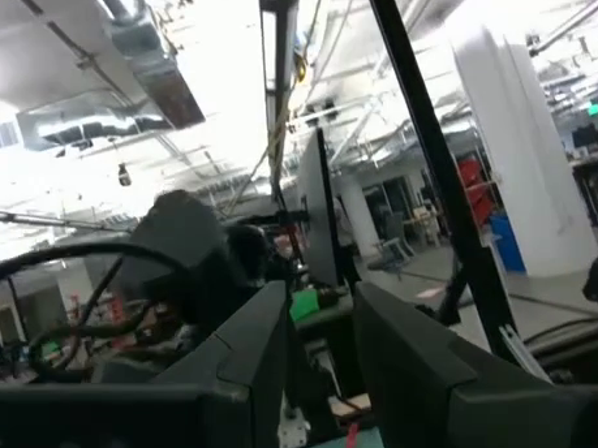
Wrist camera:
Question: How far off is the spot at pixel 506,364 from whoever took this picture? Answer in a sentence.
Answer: The scene depth at the spot at pixel 506,364 is 6.5 cm.

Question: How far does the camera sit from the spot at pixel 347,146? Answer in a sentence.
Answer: From where the picture was taken, the spot at pixel 347,146 is about 490.4 cm away.

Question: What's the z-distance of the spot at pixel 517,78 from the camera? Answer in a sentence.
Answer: The camera sees the spot at pixel 517,78 at a depth of 349.8 cm.

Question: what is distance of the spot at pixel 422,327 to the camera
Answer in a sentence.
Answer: The estimated depth of the spot at pixel 422,327 from the camera is 7.8 cm.

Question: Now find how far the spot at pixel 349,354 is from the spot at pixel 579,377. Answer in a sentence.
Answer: The spot at pixel 349,354 lies at a distance from the spot at pixel 579,377 of about 51.0 cm.

